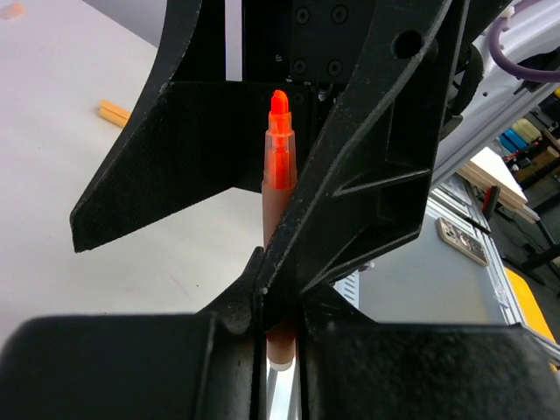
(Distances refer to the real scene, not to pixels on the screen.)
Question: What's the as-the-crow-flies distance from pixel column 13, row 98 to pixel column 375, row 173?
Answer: Around 0.476 m.

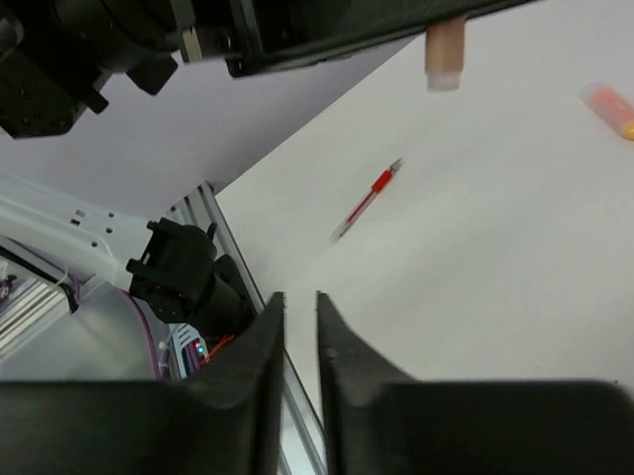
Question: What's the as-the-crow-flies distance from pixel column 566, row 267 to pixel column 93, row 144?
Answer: Around 0.634 m.

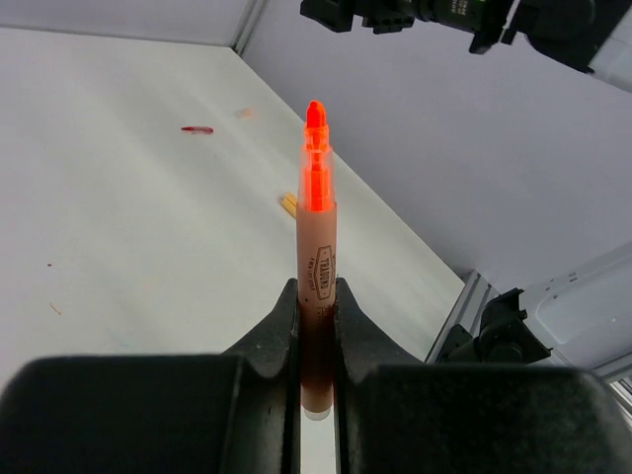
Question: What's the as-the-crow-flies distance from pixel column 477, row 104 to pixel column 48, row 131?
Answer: Around 0.655 m.

